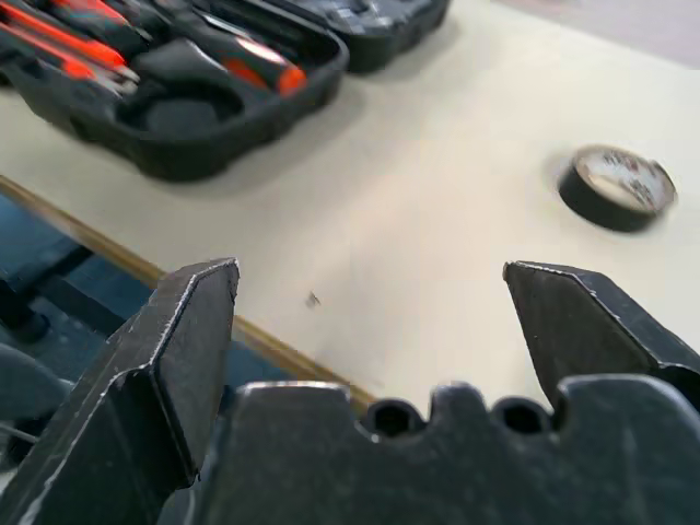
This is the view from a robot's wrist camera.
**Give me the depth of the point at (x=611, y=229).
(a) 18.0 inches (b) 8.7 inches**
b

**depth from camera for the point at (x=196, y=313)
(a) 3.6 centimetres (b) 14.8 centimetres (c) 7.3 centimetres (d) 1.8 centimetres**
c

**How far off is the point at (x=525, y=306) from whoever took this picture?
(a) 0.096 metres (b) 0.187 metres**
a

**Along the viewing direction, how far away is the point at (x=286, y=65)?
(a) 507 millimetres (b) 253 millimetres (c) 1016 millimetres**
b

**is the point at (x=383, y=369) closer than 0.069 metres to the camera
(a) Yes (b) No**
b

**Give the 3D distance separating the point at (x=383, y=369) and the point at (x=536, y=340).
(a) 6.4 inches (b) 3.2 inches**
b

